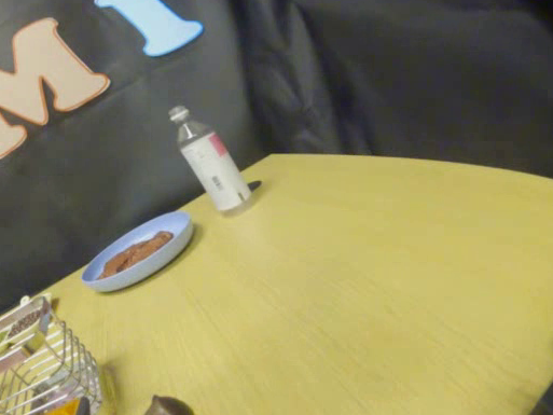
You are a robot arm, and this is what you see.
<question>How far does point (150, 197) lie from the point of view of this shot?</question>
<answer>Roughly 79.3 centimeters.</answer>
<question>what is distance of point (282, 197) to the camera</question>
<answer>Roughly 54.3 centimeters.</answer>
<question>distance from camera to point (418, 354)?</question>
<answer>Roughly 16.5 centimeters.</answer>
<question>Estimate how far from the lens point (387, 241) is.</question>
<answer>Roughly 29.7 centimeters.</answer>
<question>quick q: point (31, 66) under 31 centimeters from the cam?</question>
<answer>No.</answer>
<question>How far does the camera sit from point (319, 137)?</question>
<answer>Roughly 85.7 centimeters.</answer>
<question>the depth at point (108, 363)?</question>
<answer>Roughly 25.1 centimeters.</answer>
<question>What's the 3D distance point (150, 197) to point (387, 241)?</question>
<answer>Roughly 63.4 centimeters.</answer>
